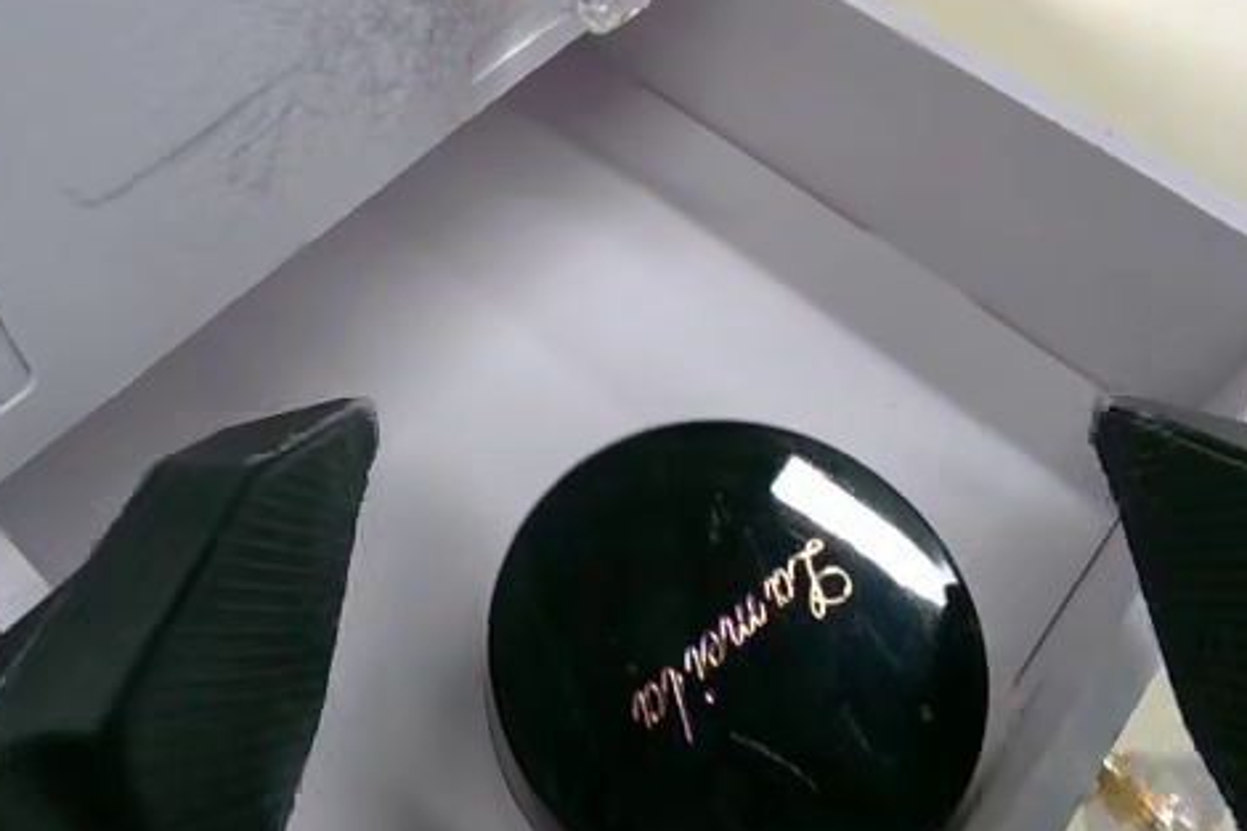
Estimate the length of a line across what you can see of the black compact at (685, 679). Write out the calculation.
Actual size ≈ 4.1 cm
Opposite edges: (495, 701), (983, 646)
Size in the image = sqrt((983 - 495)^2 + (701 - 646)^2) = 491 px
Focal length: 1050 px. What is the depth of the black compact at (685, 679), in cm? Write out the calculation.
Depth = focal length * actual size / size in the image = 1050 * 4.1 / 491 = 8.8 cm
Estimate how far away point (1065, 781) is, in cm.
9.5
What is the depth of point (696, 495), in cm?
9.3
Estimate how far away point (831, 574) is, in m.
0.089
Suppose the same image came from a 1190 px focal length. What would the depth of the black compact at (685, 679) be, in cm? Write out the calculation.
Depth = focal length * actual size / size in the image = 1190 * 4.1 / 491 = 9.9 cm
